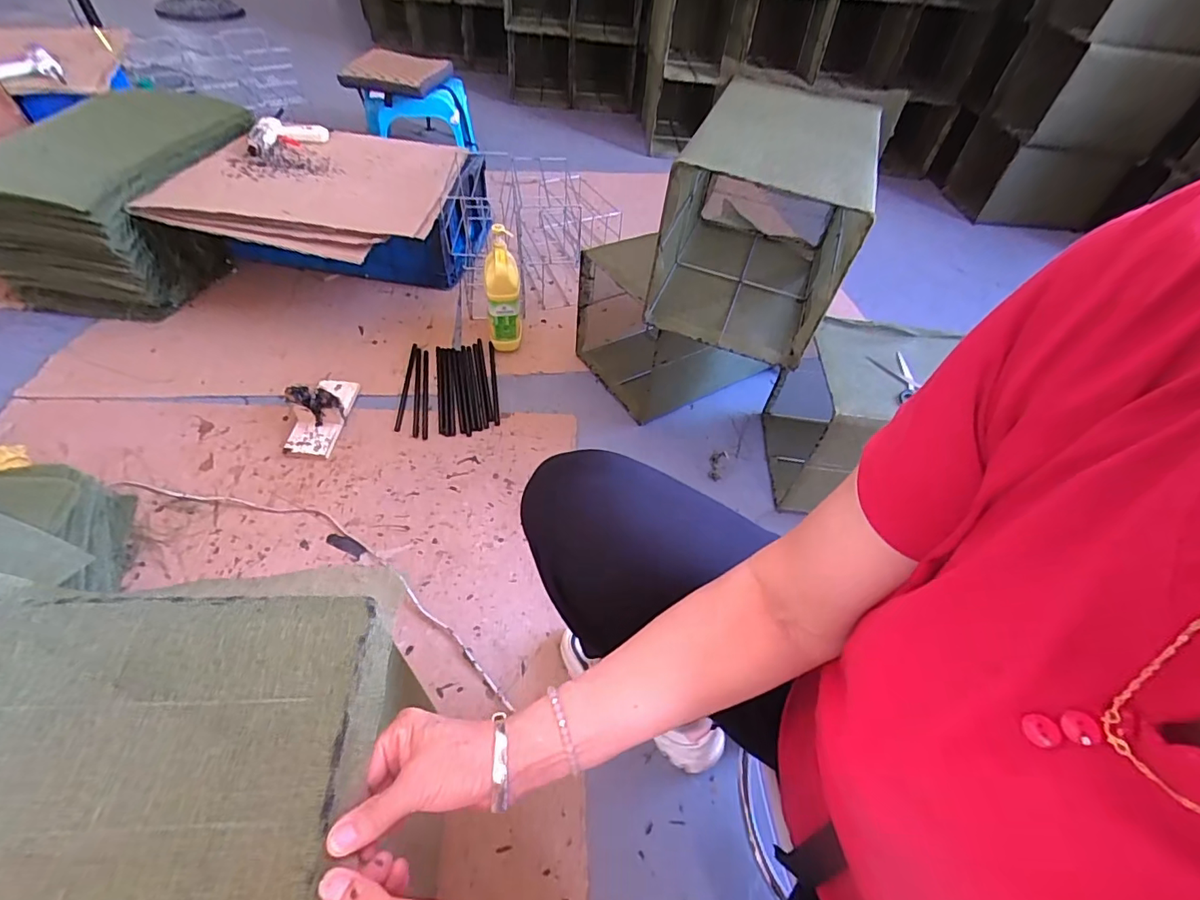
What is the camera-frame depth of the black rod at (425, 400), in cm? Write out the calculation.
Edge pixels: (426, 351), (424, 440)
Physical size parallel to the image plane ≈ 19.0 cm
Size in the image = sqrt((426 - 424)^2 + (440 - 351)^2) = 89 px
Focal length ≈ 520 px
Distance = focal length * physical size / size in the image = 520 * 19.0 / 89 = 111.0 cm
